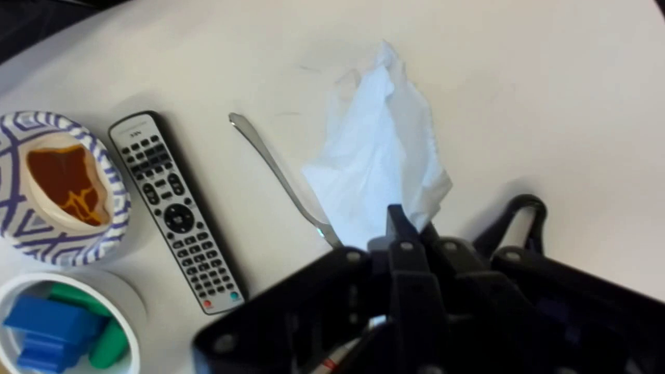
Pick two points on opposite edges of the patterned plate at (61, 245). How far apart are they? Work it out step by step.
Actual size ≈ 13.8 cm
Edges: (65, 117), (65, 265)
Size in the image = 265 − 117 = 148 px
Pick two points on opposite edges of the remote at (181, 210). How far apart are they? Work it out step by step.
Actual size ≈ 4.8 cm
Edges: (157, 224), (202, 200)
Size in the image = √((202 − 157)² + (224 − 200)²) = 51 px
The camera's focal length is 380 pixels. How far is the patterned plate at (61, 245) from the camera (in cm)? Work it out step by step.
Depth = focal length × actual size / size in the image = 380 × 13.8 / 148 = 35.4 cm
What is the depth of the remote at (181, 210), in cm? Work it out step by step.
Depth = focal length × actual size / size in the image = 380 × 4.8 / 51 = 35.8 cm
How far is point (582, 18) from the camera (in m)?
0.291
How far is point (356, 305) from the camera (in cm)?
12.3
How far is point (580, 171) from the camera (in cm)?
32.4
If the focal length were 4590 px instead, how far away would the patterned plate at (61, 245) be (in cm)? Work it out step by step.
Depth = focal length × actual size / size in the image = 4590 × 13.8 / 148 = 428.0 cm
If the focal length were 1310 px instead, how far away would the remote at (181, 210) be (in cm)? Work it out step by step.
Depth = focal length × actual size / size in the image = 1310 × 4.8 / 51 = 123.3 cm
